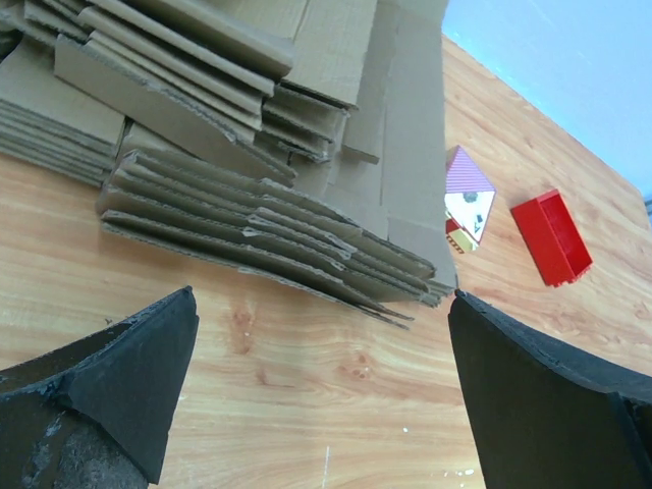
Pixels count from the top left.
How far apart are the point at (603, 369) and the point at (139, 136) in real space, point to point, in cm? 22.7cm
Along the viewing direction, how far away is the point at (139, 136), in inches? 9.1in
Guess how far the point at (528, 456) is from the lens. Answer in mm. 92mm
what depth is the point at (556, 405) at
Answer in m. 0.081m
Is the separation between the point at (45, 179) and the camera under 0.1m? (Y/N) N
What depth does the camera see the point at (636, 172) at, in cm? 79.1cm
